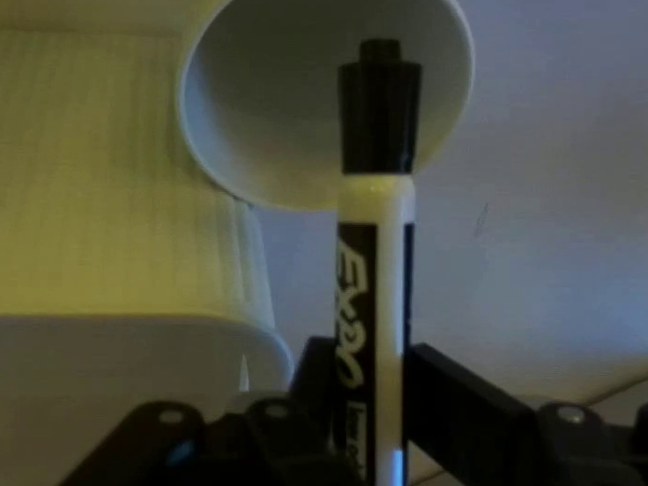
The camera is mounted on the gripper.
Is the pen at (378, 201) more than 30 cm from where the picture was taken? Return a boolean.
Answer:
false
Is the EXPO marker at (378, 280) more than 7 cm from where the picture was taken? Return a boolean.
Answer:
true
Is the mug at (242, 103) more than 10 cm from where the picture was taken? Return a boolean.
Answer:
true
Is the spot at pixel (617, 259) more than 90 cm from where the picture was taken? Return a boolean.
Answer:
false
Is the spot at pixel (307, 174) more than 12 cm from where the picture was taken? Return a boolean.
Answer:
true
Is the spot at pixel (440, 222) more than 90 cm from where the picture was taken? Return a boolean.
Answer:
false
